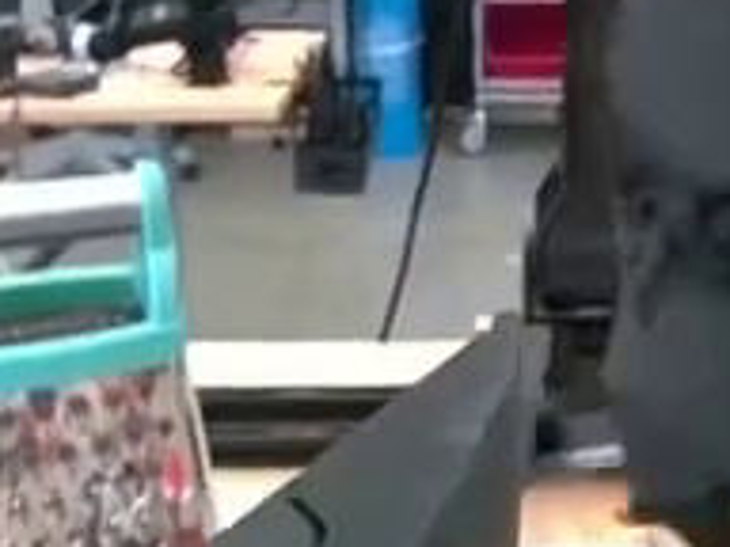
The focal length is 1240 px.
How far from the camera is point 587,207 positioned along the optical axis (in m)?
0.674

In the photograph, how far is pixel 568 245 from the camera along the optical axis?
0.687 meters

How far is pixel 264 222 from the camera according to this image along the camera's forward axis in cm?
371.4

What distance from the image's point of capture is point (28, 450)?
49.2 cm

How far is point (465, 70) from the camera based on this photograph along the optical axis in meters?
4.510

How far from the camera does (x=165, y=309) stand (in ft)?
1.638

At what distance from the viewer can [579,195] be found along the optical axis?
0.674m

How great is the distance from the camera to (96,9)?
7.515 ft

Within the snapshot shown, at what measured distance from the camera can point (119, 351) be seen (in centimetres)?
48.9
